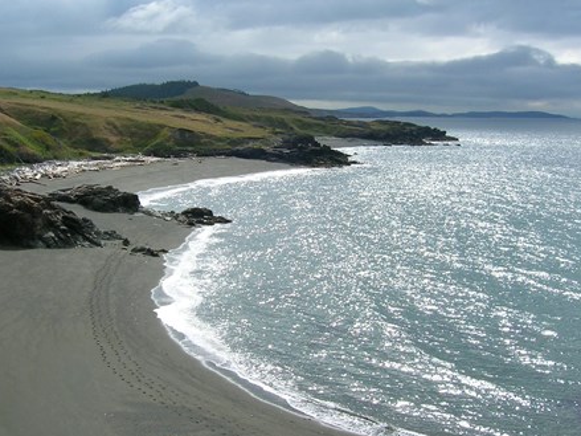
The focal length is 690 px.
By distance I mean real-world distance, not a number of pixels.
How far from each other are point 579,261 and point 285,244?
2081 cm

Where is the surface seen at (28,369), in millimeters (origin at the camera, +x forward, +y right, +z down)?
(23955, -9263, 5338)

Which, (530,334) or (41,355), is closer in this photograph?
(41,355)

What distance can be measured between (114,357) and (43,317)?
560 cm

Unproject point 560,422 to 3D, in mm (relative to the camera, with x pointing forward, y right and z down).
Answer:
(23374, 8915, 6745)

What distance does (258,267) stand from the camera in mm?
44332

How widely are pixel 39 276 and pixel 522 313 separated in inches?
991

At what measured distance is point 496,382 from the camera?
26343mm

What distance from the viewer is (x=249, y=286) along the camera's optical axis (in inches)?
1537

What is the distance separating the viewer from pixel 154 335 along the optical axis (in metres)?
29.1

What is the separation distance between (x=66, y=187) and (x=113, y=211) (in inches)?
539

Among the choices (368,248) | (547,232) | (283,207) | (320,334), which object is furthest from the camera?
(283,207)

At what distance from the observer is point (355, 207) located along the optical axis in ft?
249

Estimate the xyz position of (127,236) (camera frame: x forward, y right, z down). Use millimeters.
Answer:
(50264, -11984, 1366)

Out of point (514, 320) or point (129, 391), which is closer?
point (129, 391)

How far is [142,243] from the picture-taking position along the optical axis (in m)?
48.8

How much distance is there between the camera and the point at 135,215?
58.2m

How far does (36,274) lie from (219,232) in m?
21.6

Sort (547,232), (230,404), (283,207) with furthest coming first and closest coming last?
(283,207), (547,232), (230,404)

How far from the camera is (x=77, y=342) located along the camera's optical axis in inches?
1072

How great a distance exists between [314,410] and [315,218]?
44.5 meters

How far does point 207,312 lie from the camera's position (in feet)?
111

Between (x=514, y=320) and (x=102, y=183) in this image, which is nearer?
(x=514, y=320)
